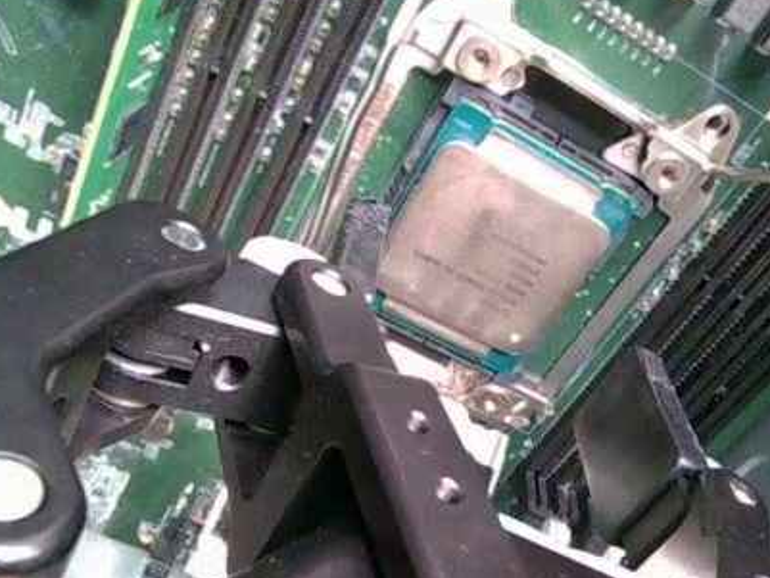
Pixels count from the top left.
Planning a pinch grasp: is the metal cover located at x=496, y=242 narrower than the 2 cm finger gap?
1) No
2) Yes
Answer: 1
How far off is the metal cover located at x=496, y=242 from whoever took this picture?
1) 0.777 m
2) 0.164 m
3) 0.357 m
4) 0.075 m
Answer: 2
